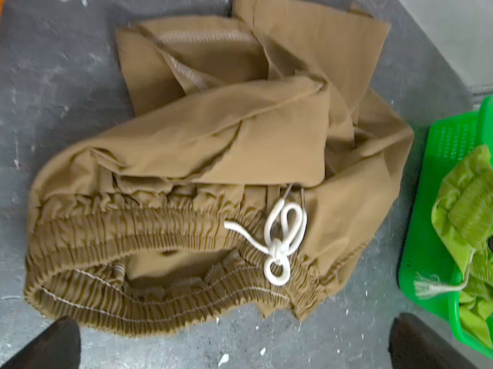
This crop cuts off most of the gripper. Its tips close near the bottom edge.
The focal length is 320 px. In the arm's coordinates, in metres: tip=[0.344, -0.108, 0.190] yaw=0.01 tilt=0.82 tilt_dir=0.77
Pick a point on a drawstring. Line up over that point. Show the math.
Drawstring: at (279, 248)
Going straight down, the gripper lands at: (105, 257)
Offset right in the picture: about 0.142 m
Offset up in the picture: about -0.011 m (measured in the arm's xy plane; from this camera angle, the point appears above the landing spot)
Picture right, in the arm's axes = (cos(yaw), sin(yaw)) = (cos(0.01), sin(0.01)) = (1.000, 0.010)
Picture up, in the arm's axes = (-sin(yaw), cos(yaw)) = (-0.010, 1.000)
Move = offset right * picture right + offset up * picture up = 0.142 * (1.000, 0.010) + (-0.011) * (-0.010, 1.000) = (0.142, -0.010) m
Goal = tip + move = (0.344, -0.108) + (0.142, -0.010) = (0.486, -0.118) m
Length of the move = sqrt(0.142^2 + (-0.010)^2) = 0.142 m
Already lined up (within 0.02 m)? 0.142 >= 0.02, so no
